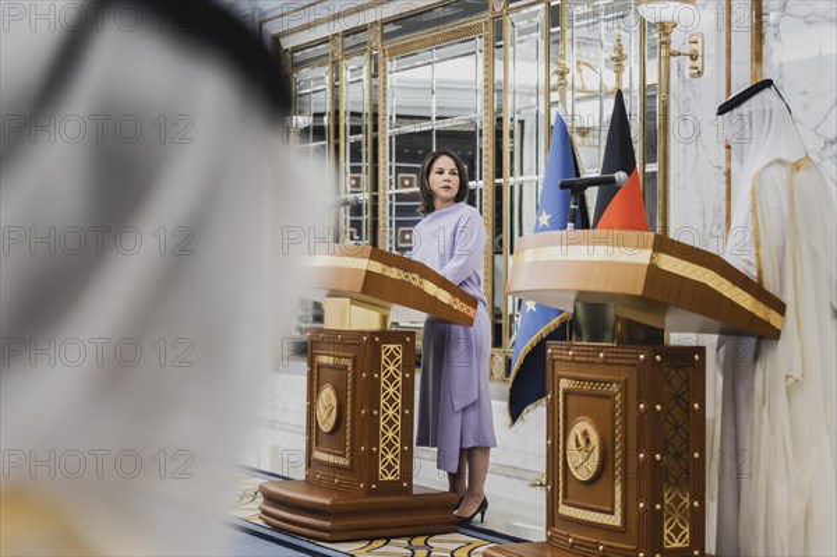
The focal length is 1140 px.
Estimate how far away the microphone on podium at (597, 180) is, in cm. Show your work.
Endpoints: (558, 187), (628, 177)
Actual size ≈ 22.3 cm
Size in pixels = √((628 - 558)² + (187 - 177)²) = 71 px
Depth = focal length · actual size / size in pixels = 1140 · 22.3 / 71 = 358.1 cm
